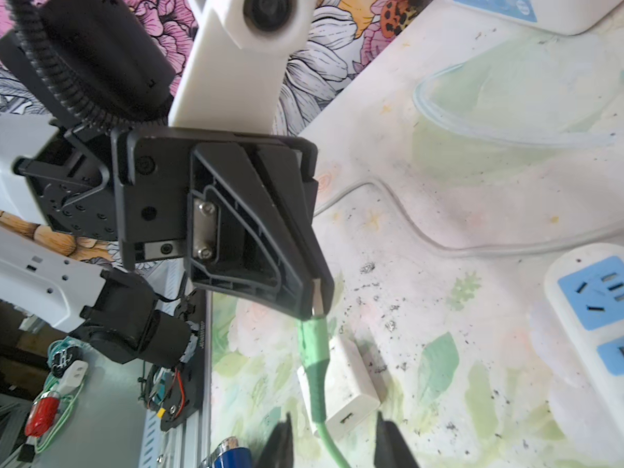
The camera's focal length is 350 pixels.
In this image, the depth of the surface at (68,167) is roughly 250 mm.
The surface at (382,64) is at a depth of 588 mm.
The vector from the surface at (64,432) to the surface at (238,391) has a length of 478 mm.
In camera coordinates, the surface at (238,391) has a depth of 406 mm.
The vector from the surface at (68,167) to the surface at (577,313) has a length of 340 mm.
A straight line from the surface at (382,64) to the surface at (342,87) would be 93 mm long.
Depth comparison of the surface at (577,313) and the surface at (342,87): the farther is the surface at (342,87).
The estimated depth of the surface at (64,432) from the camera is 663 mm.
